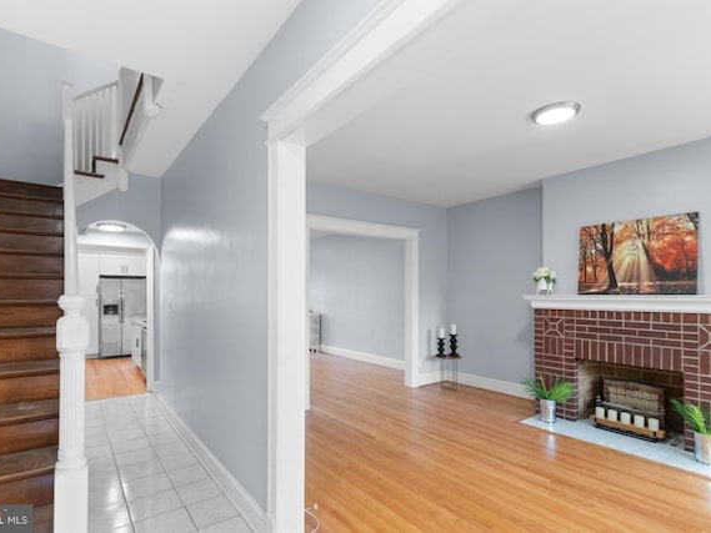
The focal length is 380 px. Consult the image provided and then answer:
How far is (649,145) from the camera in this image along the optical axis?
3.25 metres

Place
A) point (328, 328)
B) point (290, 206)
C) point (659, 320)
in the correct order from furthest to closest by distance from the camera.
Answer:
point (328, 328) > point (659, 320) > point (290, 206)

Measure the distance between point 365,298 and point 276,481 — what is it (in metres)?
5.16

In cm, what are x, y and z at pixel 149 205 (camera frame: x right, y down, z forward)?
(-224, -66, 410)

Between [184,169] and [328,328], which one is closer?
[184,169]

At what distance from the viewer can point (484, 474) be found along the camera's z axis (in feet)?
8.90

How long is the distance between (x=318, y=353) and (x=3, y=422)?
19.5ft

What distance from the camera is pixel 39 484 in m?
1.76

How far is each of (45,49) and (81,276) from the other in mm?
4053

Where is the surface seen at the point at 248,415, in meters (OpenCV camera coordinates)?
(-0.61, 0.85, 2.17)

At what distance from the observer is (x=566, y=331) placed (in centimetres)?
388

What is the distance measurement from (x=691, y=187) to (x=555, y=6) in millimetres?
2480

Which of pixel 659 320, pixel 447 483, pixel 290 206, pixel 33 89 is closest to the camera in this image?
pixel 290 206

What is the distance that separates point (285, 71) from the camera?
1837 mm

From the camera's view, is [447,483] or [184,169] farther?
[184,169]

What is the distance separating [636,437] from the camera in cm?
341

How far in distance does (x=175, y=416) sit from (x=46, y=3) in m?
3.19

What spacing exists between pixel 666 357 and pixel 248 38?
3.89m

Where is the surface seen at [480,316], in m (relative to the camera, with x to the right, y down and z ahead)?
(1.65, 0.66, 5.10)

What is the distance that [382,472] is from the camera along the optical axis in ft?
8.93

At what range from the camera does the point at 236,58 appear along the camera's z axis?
2124 mm

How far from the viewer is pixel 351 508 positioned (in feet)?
7.47

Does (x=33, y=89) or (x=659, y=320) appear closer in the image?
(x=659, y=320)
